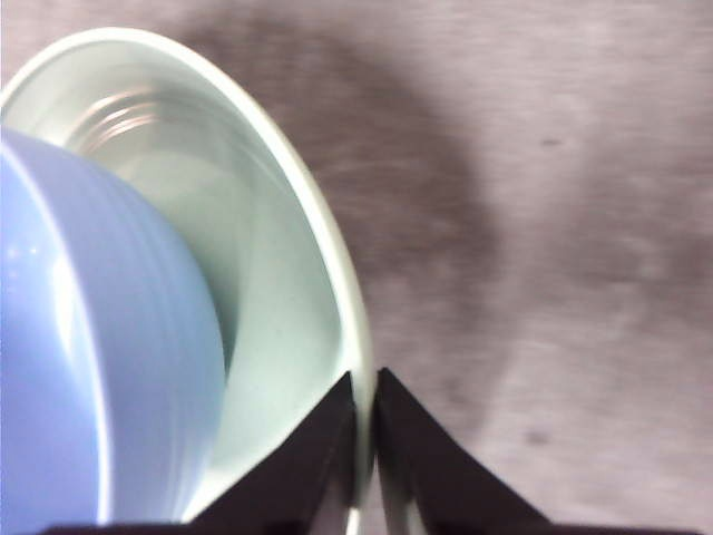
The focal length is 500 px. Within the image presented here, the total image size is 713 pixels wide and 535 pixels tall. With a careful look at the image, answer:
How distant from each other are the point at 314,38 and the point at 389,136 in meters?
0.042

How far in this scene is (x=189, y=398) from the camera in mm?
122

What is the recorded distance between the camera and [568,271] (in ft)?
0.446

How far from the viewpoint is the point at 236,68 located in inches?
6.94

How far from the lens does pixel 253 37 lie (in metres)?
0.172

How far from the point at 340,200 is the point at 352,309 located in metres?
0.057

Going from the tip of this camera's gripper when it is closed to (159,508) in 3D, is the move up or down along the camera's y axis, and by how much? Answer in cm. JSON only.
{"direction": "down", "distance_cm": 2.6}

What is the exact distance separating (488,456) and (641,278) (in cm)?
6.6

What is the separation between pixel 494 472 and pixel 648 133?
0.102m

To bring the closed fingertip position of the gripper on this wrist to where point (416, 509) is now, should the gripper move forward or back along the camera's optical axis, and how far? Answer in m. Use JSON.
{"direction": "back", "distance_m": 0.049}

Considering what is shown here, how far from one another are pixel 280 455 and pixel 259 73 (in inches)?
5.28

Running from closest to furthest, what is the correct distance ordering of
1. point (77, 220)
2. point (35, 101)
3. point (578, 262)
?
point (77, 220), point (578, 262), point (35, 101)

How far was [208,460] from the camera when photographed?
142mm

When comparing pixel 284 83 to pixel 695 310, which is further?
pixel 284 83

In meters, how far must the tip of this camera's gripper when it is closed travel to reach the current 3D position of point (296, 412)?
0.030

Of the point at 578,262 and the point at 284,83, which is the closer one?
the point at 578,262

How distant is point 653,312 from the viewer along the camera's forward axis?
128 millimetres

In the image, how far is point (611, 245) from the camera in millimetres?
131

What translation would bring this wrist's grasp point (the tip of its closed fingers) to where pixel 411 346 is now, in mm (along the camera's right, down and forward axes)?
(13, -5, 33)

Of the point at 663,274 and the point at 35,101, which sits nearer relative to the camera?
the point at 663,274

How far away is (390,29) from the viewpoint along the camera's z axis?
152 millimetres

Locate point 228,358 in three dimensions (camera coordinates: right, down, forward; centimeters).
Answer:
(-4.1, 2.8, 15.1)

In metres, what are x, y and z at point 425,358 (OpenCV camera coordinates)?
(0.018, 0.028, 0.155)

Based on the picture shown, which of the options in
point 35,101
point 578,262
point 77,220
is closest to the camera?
point 77,220

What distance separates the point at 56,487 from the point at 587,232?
0.179m

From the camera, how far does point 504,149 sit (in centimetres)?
14.1

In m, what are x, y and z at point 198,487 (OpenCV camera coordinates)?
(-0.047, 0.063, 0.143)
